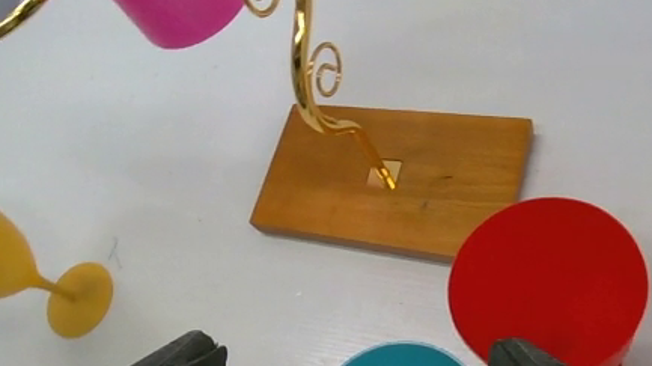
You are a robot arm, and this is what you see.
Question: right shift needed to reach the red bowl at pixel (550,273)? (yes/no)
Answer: yes

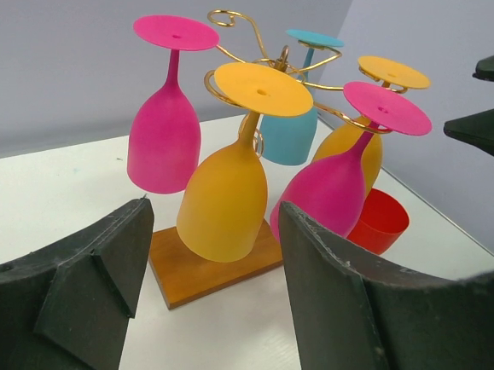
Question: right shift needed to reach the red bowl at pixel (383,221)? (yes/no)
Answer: yes

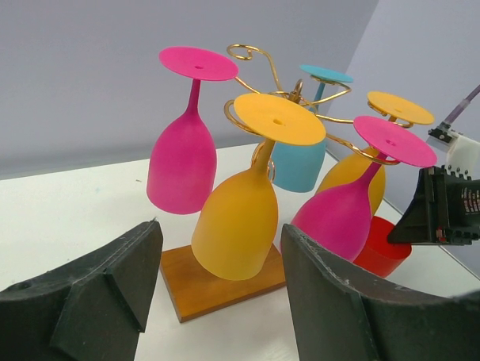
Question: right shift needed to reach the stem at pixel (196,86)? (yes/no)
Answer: no

